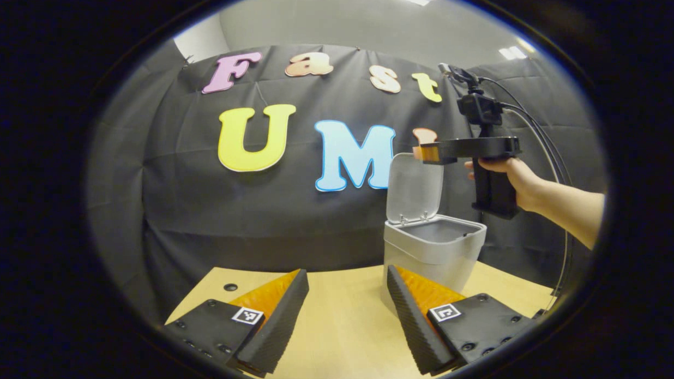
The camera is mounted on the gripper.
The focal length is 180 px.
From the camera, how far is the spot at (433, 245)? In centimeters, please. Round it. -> Around 26 cm.
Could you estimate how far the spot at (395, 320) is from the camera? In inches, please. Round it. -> I'd estimate 13 in.
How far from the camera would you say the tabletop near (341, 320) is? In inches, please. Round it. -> The depth is 14 in.
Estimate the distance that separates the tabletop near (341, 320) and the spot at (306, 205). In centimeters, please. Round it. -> Just about 49 cm.
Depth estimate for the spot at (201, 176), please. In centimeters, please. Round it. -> Somewhere near 59 cm.
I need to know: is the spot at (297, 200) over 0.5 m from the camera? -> Yep.
